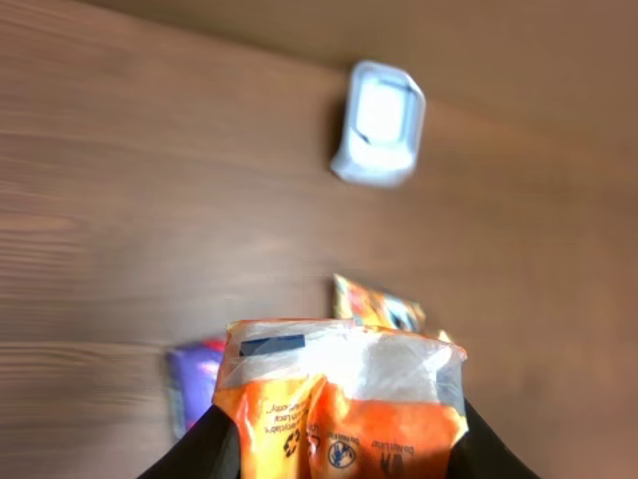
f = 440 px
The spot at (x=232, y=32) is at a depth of 56 cm.
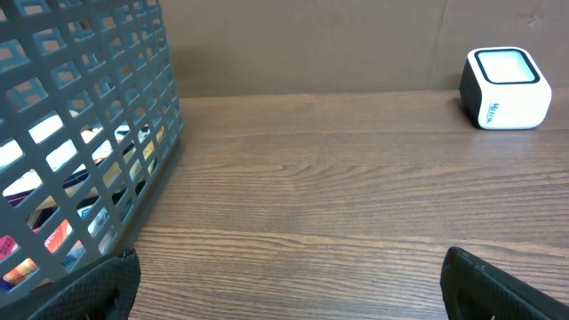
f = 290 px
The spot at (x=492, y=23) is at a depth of 50 cm.
